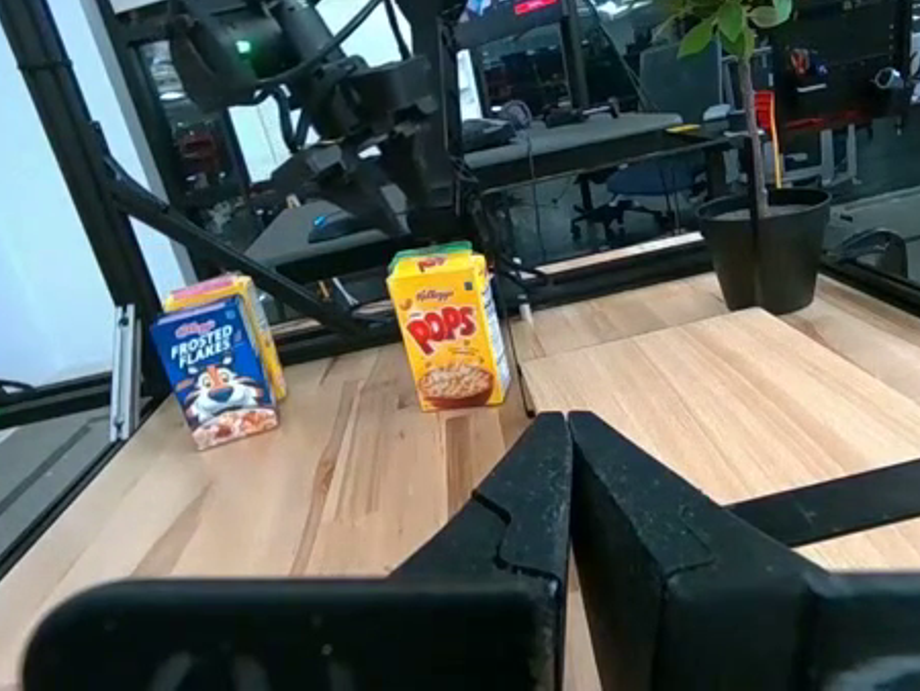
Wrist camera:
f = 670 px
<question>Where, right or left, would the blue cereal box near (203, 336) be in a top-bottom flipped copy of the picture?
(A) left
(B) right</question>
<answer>(A)</answer>
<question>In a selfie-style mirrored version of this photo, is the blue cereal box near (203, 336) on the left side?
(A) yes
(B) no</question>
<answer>(B)</answer>
